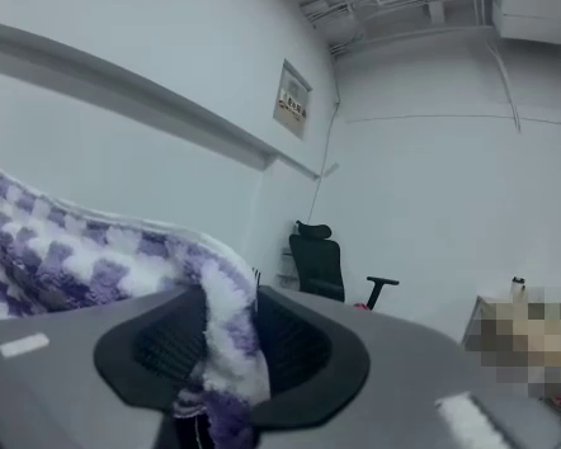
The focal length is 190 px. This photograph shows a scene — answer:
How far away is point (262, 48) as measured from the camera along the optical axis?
973 millimetres

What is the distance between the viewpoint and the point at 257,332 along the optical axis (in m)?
0.108

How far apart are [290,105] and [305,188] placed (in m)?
0.741

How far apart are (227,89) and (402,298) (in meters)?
1.936

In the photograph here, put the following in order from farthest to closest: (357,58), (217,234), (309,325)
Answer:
(357,58) > (217,234) > (309,325)

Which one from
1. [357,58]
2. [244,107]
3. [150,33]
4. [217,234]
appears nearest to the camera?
[150,33]

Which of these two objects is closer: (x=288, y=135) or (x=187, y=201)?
(x=187, y=201)

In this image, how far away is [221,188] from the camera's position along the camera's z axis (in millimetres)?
1176

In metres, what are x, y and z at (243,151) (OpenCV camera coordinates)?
(-0.250, -0.507, 1.246)

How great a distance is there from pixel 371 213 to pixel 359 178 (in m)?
0.337

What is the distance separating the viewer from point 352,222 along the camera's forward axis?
1.737 meters

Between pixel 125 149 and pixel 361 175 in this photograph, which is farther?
pixel 361 175

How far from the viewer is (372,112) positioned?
65.27 inches

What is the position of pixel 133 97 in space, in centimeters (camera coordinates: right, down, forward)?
(-68.1, -60.2, 61.1)

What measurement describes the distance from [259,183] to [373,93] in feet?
4.970

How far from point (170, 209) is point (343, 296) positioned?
4.770 feet

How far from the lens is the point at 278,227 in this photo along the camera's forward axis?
5.321 feet

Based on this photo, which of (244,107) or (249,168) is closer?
(244,107)

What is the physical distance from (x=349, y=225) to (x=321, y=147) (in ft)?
2.548

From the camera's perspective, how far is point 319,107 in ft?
5.406

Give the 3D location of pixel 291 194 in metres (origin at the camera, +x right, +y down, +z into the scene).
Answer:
(0.096, -0.252, 1.641)

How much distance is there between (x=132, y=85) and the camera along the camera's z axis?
1.866 feet

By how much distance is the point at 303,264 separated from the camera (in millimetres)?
1502
